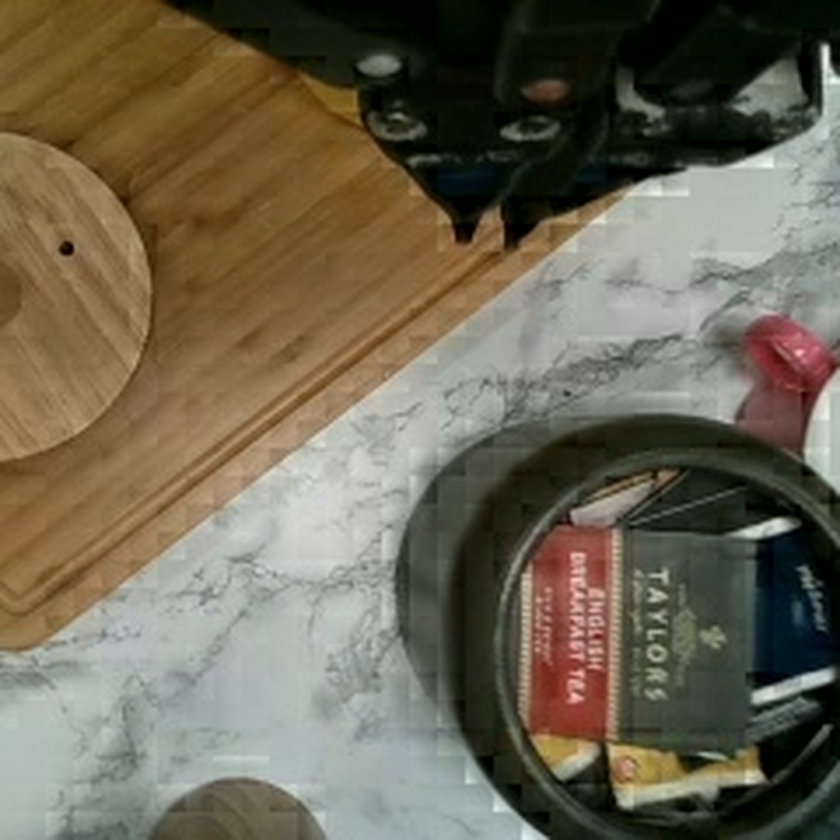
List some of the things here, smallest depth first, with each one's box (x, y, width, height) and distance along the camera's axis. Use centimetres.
tea bag packet: [518, 525, 238, 227], 38.5 cm
tea bag packet: [532, 735, 66, 45], 38.7 cm
tea bag packet: [609, 742, 157, 70], 38.9 cm
tea bag packet: [749, 693, 77, 49], 39.8 cm
tea bag packet: [738, 518, 102, 189], 39.9 cm
tea bag packet: [616, 469, 164, 67], 40.0 cm
tea bag packet: [567, 469, 112, 59], 40.0 cm
pink plastic object: [738, 315, 98, 140], 47.4 cm

